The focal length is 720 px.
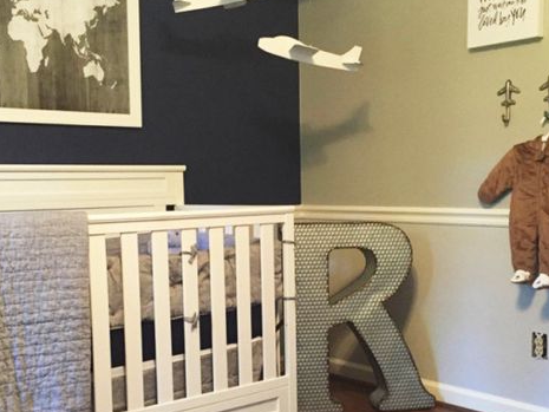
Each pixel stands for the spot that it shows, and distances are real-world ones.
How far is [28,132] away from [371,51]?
1.60 m

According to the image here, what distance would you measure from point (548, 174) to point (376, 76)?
40.0 inches

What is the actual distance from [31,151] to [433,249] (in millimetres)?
1755

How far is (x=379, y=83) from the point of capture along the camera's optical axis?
3414 millimetres

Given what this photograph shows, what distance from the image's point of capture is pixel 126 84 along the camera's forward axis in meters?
3.12

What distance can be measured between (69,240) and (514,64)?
186 cm

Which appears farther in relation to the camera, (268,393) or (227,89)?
(227,89)

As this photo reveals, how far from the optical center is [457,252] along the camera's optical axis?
3.14m

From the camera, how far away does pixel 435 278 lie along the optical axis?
322cm

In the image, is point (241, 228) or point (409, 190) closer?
point (241, 228)

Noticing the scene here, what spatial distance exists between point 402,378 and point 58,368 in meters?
1.56

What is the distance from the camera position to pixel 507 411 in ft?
9.68

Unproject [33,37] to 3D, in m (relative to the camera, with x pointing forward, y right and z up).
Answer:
(2.83, -0.94, 0.66)

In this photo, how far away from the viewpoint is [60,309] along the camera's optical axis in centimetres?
205

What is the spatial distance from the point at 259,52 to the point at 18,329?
84.0 inches

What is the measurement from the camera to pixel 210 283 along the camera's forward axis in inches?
97.8

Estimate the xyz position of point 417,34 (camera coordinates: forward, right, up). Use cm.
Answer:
(325, 62, 75)

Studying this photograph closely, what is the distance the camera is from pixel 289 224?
8.93 ft

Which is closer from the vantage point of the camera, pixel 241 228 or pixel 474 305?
pixel 241 228

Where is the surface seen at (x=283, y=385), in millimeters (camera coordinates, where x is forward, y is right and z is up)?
(2718, 36, -680)

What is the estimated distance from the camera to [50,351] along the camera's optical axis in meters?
2.02
